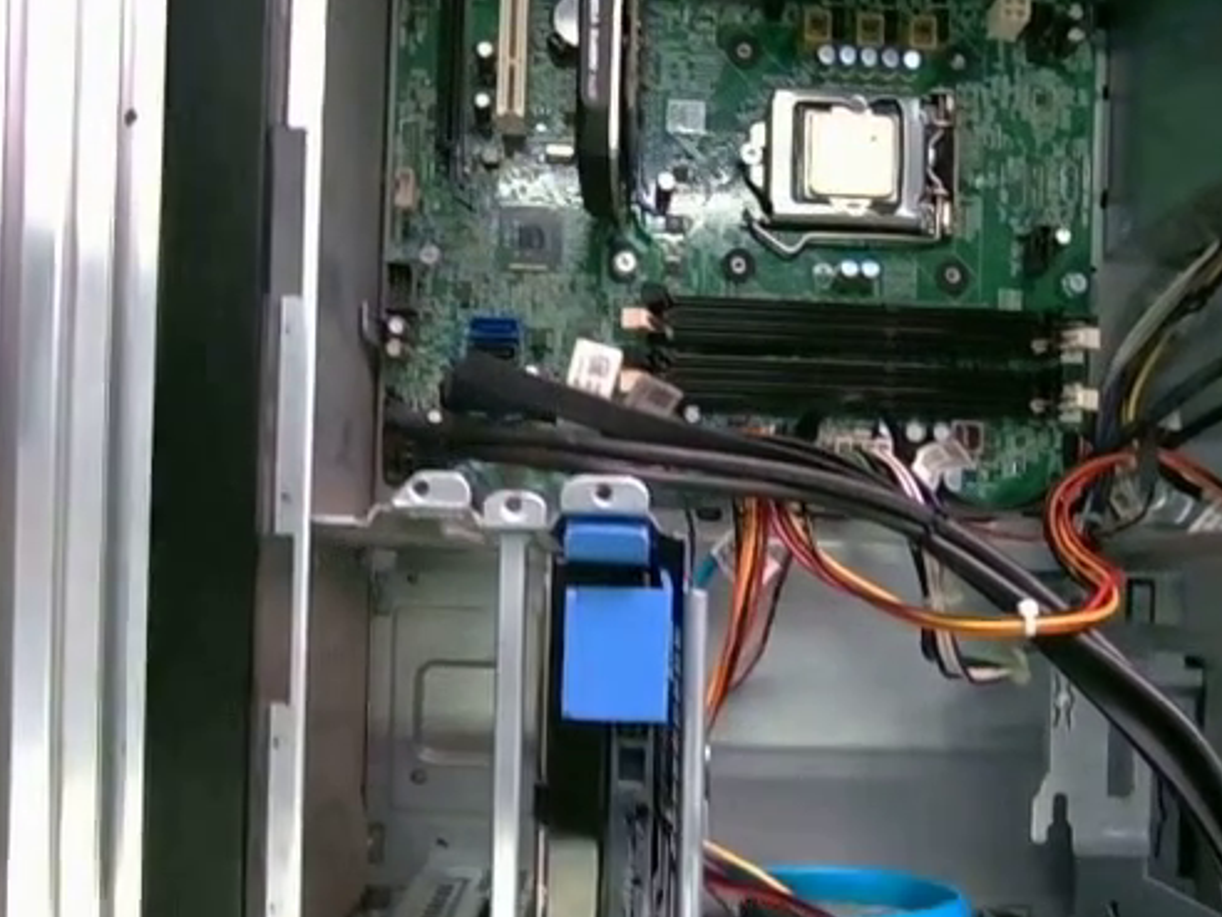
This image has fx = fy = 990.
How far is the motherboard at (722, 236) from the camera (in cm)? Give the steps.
True span ~ 24.6 cm
Edges: (388, 227), (1094, 246)
Apparent span = sqrt((1094 - 388)**2 + (246 - 227)**2) = 706 px
Depth = focal length * true span / apparent span = 990 * 24.6 / 706 = 34.5 cm
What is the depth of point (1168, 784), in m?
0.240
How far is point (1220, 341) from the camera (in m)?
0.354
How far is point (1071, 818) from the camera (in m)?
0.300
